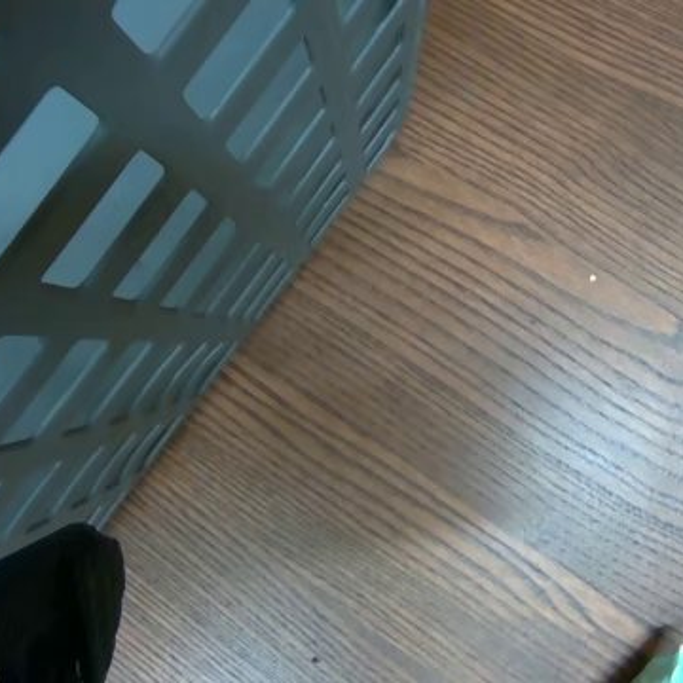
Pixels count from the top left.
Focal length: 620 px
(1) How far forward, along the gripper's axis, is the grey slatted plastic basket at (x=118, y=179) from the tips of the jaws?
Solution: Around 0.044 meters forward.
(2) What left-right and up-down translation of the end effector aligns it with the grey slatted plastic basket at (x=118, y=179), leaving depth alone?
Solution: Move 0.052 meters to the left and 0.050 meters up.
